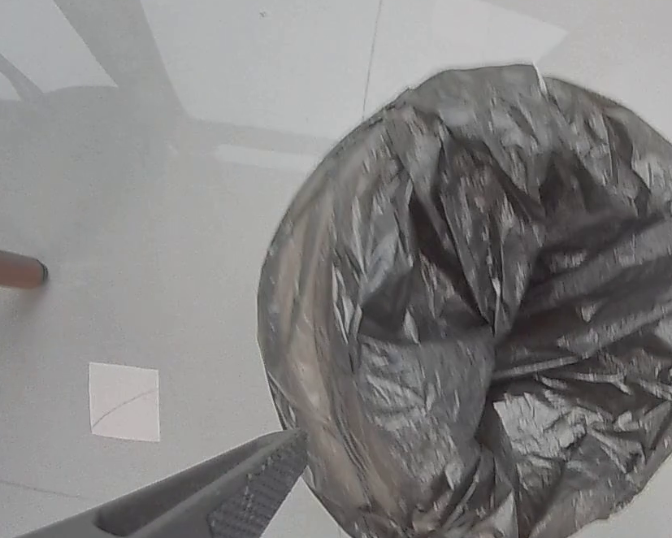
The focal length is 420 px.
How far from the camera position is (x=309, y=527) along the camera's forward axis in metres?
0.38

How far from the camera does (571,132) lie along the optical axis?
16.5cm

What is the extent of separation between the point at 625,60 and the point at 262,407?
588 mm

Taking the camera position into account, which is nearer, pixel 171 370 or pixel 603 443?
pixel 603 443

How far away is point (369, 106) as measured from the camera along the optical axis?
39.3cm

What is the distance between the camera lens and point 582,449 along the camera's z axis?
0.572ft

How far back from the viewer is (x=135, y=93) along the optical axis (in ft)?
1.24

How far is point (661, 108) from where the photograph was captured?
426 millimetres

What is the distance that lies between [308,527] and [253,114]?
380mm

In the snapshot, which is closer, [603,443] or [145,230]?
[603,443]

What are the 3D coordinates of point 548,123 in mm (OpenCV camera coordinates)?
(90, -64, 161)

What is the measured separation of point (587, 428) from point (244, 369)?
0.29m

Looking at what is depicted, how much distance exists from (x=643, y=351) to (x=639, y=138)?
0.11 metres

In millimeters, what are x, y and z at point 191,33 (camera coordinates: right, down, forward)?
(-151, -214, 378)

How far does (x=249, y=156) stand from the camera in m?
0.39

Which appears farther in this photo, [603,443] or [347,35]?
[347,35]

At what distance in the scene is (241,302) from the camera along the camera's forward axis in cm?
38.7

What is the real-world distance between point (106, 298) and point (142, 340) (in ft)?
0.16

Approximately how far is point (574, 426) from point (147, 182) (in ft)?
1.24

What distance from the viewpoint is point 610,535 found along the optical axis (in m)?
0.40

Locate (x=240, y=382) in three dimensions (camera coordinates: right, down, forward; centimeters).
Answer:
(-8.8, 9.9, 38.7)
